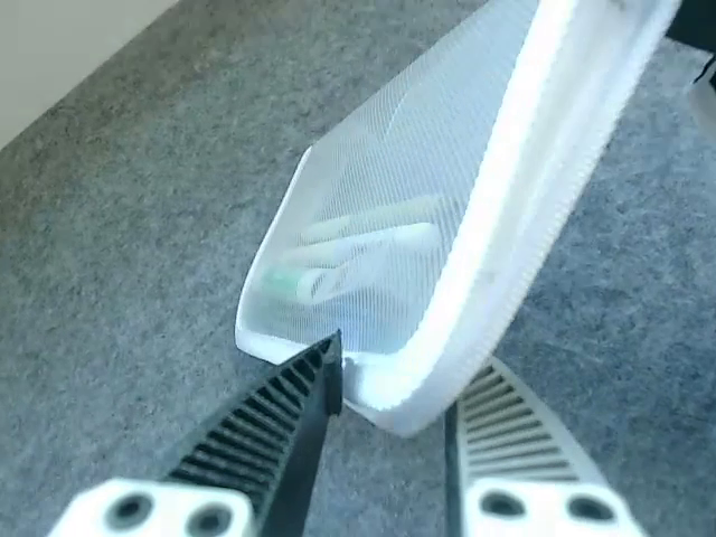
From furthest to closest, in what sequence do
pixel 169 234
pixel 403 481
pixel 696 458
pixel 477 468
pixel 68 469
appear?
1. pixel 169 234
2. pixel 68 469
3. pixel 403 481
4. pixel 696 458
5. pixel 477 468

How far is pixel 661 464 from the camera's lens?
0.637 ft

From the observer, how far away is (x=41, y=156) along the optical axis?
0.417 metres

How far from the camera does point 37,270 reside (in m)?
0.359

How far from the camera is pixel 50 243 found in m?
0.367

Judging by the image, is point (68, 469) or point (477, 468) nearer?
point (477, 468)

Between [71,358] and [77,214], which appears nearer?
[71,358]

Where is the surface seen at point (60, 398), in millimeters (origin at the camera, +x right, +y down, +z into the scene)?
(-180, 78, 305)

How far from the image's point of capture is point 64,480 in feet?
0.923

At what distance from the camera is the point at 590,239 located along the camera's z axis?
23.8cm

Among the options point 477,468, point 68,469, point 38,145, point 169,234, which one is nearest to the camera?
point 477,468

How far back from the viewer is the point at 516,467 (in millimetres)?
82

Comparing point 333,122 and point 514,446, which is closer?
point 514,446

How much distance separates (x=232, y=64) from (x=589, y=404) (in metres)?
0.336

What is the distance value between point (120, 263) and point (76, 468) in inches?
4.98

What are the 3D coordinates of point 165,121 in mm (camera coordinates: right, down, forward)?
(-147, -112, 382)

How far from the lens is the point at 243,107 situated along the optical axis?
360 millimetres

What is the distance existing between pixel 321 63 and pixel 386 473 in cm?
27.0

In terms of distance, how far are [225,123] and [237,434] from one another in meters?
0.308

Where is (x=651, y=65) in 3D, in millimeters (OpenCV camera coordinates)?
(153, -107, 265)

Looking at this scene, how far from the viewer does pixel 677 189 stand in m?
0.235

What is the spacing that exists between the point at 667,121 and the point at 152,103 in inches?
13.82

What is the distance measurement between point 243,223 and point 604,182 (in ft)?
0.669
